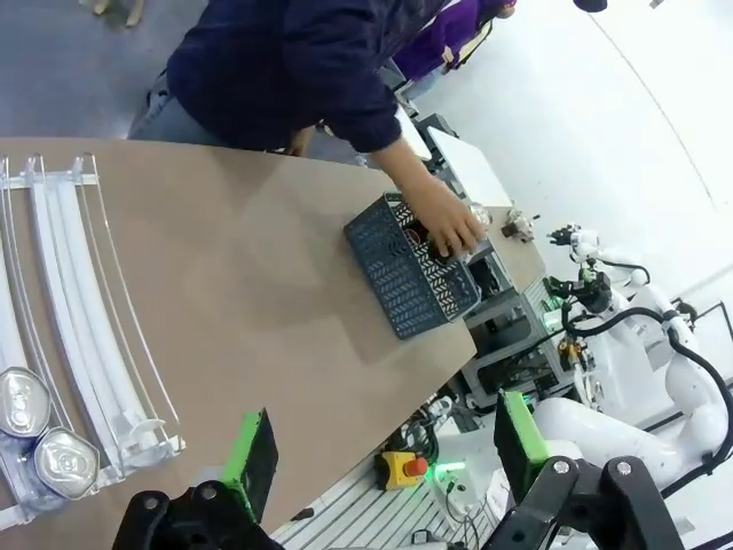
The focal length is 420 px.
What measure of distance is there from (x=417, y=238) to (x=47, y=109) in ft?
5.57

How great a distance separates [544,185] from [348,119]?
380.0cm

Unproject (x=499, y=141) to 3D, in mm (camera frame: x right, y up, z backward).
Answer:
(1400, 1489, -4092)

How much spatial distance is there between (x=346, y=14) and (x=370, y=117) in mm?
172

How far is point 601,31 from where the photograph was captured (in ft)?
10.76

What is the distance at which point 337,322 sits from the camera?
29.23 inches

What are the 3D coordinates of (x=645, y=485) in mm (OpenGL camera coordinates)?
(73, -53, -83)

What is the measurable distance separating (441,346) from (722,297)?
3.75 m

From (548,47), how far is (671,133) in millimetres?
1570

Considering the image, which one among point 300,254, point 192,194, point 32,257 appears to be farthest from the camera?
point 300,254

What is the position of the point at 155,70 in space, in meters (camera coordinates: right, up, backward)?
(-1.198, 1.193, -1.922)

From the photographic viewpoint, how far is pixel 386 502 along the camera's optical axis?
80.7 centimetres

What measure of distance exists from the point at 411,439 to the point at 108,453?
74.3cm

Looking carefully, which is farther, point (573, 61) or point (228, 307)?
point (573, 61)

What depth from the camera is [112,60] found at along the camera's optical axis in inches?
66.75

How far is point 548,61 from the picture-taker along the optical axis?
366.4 centimetres

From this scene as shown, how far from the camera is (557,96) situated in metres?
3.68

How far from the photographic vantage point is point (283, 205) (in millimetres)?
773

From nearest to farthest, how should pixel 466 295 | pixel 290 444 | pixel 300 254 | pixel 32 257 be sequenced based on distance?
pixel 32 257 → pixel 290 444 → pixel 300 254 → pixel 466 295

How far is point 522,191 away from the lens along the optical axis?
402.5 cm

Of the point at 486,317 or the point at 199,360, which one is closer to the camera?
the point at 199,360

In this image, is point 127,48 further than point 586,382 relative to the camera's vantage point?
No

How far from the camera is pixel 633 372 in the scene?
7.841 ft
